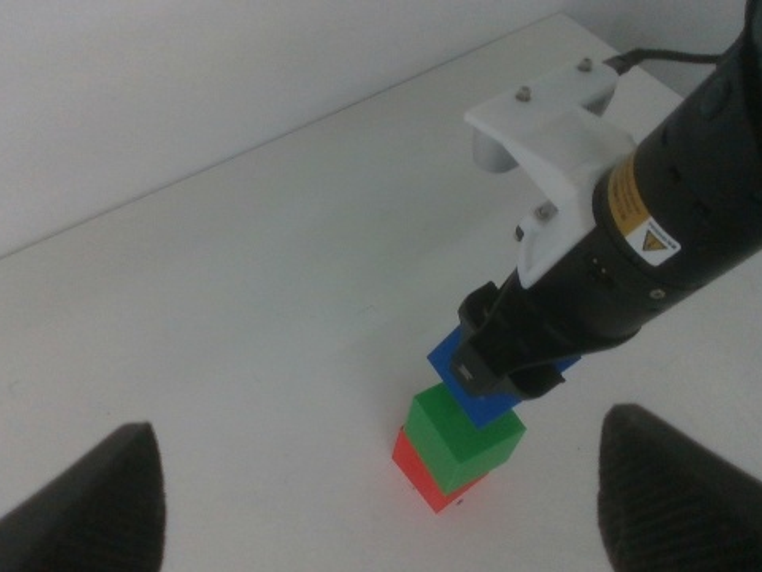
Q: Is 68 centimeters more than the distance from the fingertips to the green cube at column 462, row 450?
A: yes
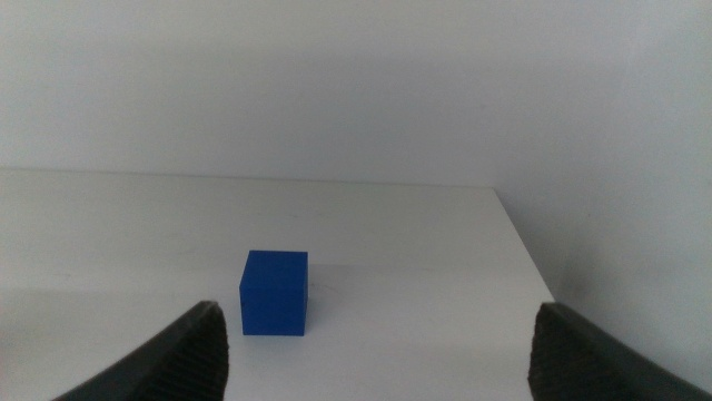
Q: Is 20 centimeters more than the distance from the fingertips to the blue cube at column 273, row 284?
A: no
